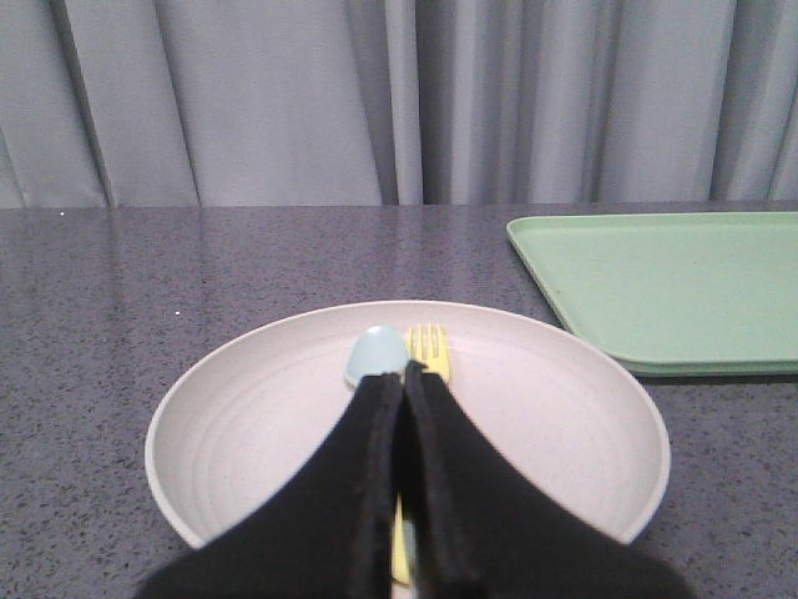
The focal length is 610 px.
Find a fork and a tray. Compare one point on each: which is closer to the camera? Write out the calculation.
Fork: pixel (428, 343), depth ~ 33.2 cm
Tray: pixel (680, 293), depth ~ 41.4 cm
Depths: 33.2 < 41.4
Closer to the camera: fork
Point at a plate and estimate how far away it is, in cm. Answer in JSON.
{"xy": [247, 414], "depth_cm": 28.0}
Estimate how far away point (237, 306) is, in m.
0.411
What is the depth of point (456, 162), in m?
0.662
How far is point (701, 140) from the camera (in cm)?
63.8
